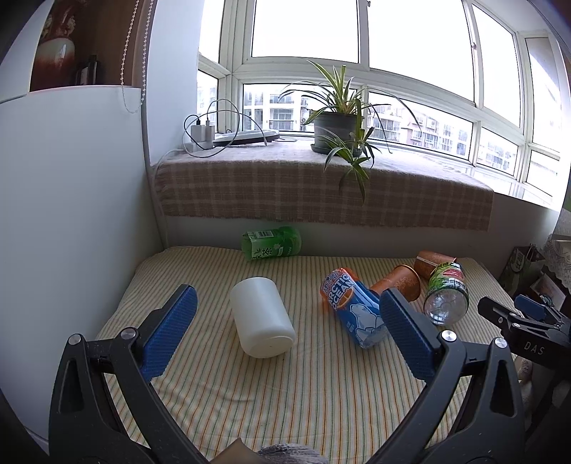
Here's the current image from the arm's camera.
Toward the potted plant @ (339, 125): does the blue Arctic Ocean bottle @ (353, 307) go closer to the camera or farther from the camera?
=> Farther
Considering the location of the potted plant @ (339, 125), what displacement along the camera's left/right, up/down and forward/back would the green tea bottle @ (271, 242) need to reach it?
=> Right by 16.5 cm, then up by 29.3 cm, then forward by 7.0 cm
Picture-wise, is the green tea bottle @ (271, 242) up or down from the white cup @ (262, 318)?
=> Up
The striped cloth @ (286, 393) is staying where it is; to get the potted plant @ (339, 125) there, must it go farther from the camera or closer to it?
=> Closer
When the blue Arctic Ocean bottle @ (353, 307) is moved to the white cup @ (262, 318), does it go right or left in the photo?
=> Left
